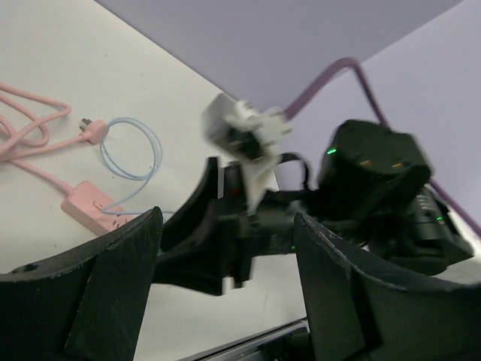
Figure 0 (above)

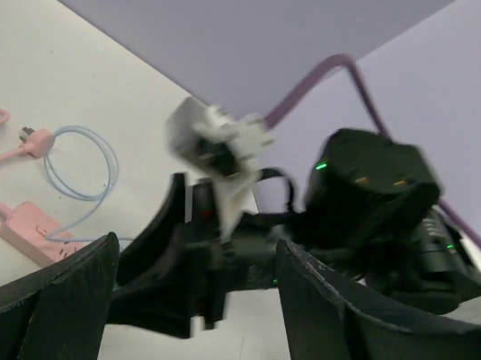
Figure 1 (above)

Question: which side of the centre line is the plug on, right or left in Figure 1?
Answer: left

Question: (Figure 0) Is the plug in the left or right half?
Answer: left

